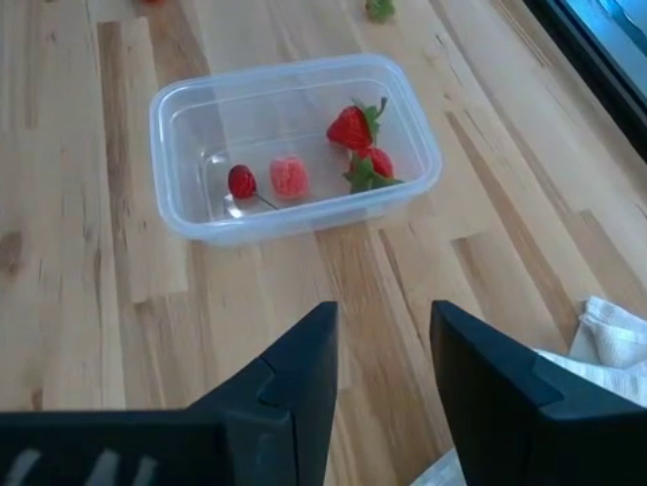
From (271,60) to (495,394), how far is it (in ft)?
1.225

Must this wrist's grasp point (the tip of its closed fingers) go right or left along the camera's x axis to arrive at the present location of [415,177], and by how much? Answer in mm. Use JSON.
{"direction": "right", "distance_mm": 49}

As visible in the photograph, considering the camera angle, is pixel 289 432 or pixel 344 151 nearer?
pixel 289 432

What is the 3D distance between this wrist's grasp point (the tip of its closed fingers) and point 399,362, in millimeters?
169

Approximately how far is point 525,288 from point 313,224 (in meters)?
0.151

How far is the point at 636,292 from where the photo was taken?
0.292 metres

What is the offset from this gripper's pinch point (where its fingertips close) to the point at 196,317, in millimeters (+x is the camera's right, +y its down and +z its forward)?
(-95, 27, 167)

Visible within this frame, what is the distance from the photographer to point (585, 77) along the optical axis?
0.389 meters

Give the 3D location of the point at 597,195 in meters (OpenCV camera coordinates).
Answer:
(0.214, -0.037, 0.329)

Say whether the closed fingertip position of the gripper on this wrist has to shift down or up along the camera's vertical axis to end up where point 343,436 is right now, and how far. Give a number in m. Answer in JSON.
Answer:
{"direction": "down", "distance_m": 0.090}

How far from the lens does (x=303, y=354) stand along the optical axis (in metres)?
0.076

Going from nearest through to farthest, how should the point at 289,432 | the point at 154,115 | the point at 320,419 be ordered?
the point at 289,432
the point at 320,419
the point at 154,115

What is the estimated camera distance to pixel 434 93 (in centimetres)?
37.3

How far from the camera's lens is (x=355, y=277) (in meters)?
0.291

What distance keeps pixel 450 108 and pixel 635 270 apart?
0.188 meters

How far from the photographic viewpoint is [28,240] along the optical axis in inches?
11.66

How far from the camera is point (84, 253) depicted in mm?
294

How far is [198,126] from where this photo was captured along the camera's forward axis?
0.324 meters

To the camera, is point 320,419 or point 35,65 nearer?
point 320,419

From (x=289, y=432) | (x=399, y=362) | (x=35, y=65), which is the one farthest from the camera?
(x=35, y=65)

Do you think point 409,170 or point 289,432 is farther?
point 409,170

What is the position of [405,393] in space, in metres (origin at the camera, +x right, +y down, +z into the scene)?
(0.049, 0.089, 0.257)

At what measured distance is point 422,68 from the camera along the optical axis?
38.8cm

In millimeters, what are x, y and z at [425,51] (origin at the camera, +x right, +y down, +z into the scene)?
(94, -175, 398)

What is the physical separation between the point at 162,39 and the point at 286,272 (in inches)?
9.88

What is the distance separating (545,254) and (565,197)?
56 millimetres

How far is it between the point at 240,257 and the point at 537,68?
1.053ft
